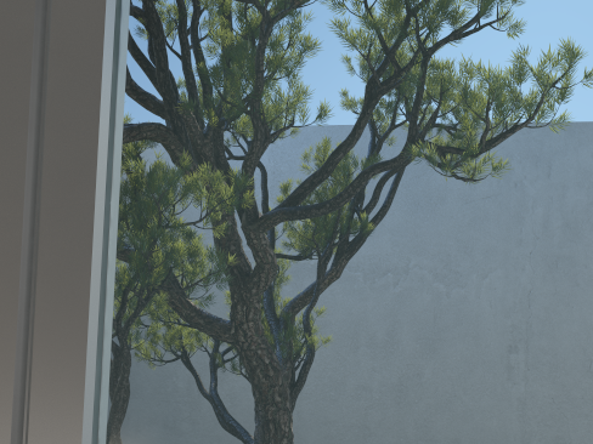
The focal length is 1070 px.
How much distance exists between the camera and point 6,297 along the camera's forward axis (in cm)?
33

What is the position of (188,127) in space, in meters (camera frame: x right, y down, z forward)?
(-0.03, -0.03, 0.35)

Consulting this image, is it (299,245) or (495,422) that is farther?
(299,245)

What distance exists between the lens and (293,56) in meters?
0.34

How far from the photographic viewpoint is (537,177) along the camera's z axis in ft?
1.06

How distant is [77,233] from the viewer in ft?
1.10

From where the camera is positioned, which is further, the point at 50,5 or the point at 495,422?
the point at 50,5

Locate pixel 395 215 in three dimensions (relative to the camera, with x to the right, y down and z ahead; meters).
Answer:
(0.03, 0.00, 0.33)

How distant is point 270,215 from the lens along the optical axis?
1.11 feet

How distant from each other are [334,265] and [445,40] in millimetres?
74

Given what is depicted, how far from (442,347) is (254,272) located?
0.06 metres

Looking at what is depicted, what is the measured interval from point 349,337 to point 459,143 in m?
0.07

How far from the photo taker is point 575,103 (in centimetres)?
32

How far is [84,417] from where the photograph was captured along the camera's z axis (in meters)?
0.33

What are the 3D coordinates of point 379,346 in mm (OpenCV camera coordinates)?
(25, 37, 323)

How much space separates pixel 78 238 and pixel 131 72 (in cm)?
6

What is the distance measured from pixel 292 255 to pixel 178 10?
9cm

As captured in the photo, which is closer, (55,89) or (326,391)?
(326,391)

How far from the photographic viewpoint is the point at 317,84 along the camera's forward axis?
341 millimetres

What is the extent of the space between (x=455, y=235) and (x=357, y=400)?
6 cm

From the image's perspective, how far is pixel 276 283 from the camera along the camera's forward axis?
0.33 m
